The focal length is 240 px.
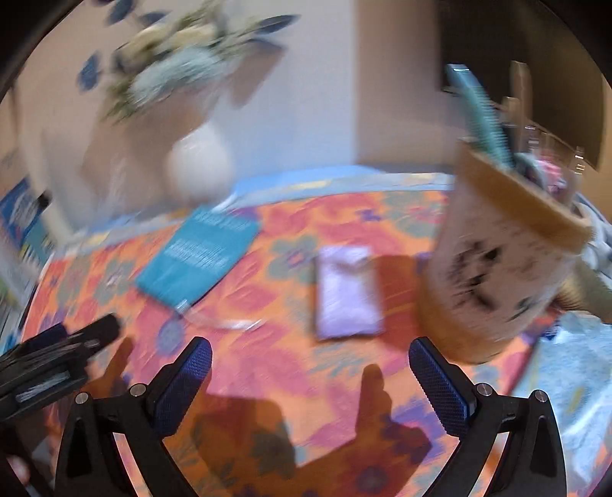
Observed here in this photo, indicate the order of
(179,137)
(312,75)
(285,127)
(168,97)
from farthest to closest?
(285,127) → (312,75) → (179,137) → (168,97)

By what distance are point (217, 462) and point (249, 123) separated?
0.40 metres

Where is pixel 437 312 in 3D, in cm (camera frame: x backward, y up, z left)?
(-13.2, -2.6, -8.1)

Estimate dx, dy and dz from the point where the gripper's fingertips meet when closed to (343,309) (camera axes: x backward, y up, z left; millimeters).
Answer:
(-20, 12, -21)

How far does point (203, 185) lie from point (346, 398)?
267mm

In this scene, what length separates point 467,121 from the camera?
33.0cm

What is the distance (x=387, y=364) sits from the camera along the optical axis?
139 mm

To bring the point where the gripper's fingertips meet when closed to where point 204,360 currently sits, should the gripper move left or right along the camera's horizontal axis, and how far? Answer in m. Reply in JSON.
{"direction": "left", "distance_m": 0.051}

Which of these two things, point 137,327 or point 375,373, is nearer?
point 375,373

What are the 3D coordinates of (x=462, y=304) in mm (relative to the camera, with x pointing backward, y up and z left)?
(-110, -18, -85)

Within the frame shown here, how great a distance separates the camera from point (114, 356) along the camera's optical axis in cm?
14.5

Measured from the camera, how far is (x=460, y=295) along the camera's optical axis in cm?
11.0

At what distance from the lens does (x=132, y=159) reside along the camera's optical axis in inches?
11.44

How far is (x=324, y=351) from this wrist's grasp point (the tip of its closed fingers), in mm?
28

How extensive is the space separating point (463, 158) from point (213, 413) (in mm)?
201

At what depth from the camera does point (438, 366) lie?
78 mm

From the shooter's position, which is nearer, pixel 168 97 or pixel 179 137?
pixel 168 97

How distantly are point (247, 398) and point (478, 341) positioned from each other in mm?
147

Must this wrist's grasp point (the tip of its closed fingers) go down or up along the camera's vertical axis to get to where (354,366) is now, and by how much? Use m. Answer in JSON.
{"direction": "down", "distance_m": 0.025}

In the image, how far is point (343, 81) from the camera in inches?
10.91

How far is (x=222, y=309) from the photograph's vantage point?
0.585 ft

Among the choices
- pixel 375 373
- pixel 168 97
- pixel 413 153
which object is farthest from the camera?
pixel 413 153

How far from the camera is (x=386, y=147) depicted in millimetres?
372

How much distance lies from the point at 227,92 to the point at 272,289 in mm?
306

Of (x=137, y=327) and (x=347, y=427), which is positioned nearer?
(x=347, y=427)

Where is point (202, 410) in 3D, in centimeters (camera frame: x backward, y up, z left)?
(-12.2, -9.0, 6.9)

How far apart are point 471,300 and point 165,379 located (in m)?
0.15
